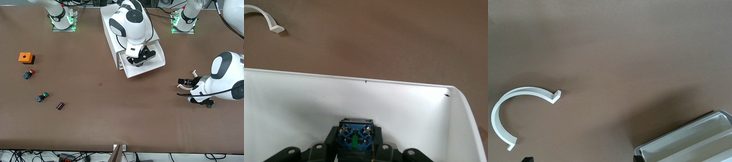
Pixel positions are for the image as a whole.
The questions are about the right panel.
jaw tip to the white clip at x=496, y=117 distance ... 0.294 m
